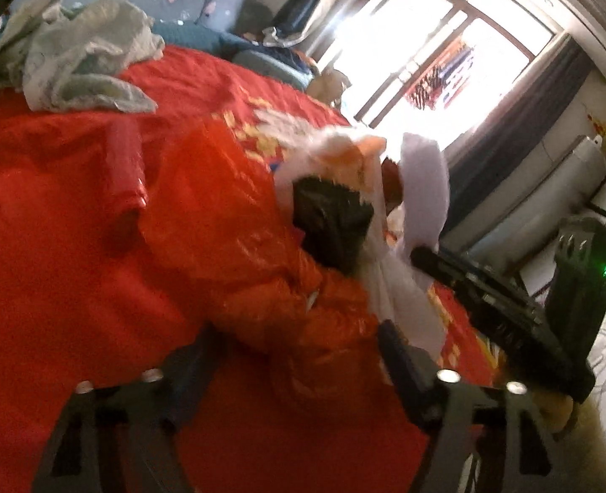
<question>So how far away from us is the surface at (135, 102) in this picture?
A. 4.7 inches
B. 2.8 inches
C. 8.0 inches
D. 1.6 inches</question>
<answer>C.</answer>
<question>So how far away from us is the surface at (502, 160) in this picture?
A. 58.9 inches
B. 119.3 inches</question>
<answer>A.</answer>
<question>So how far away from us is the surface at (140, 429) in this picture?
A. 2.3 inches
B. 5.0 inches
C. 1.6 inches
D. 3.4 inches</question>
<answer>C.</answer>
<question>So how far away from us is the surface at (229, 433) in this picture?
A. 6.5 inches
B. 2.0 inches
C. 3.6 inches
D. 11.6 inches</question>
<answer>C.</answer>
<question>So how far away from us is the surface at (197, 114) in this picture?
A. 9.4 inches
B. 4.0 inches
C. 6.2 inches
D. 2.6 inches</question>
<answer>A.</answer>
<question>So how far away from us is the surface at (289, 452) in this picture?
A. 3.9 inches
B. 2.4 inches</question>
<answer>A.</answer>
